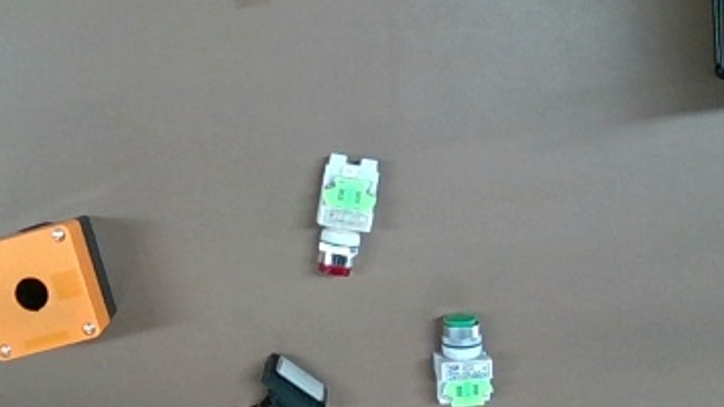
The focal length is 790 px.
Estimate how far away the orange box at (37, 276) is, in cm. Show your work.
Physical size ≈ 7.7 cm
Endpoints: (22, 230), (60, 344)
Apparent size = √((60 − 22)² + (344 − 230)²) = 120 px
Depth = focal length × physical size / apparent size = 790 × 7.7 / 120 = 50.7 cm
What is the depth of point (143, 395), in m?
0.589
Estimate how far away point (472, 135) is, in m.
0.557
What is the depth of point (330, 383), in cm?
58.9
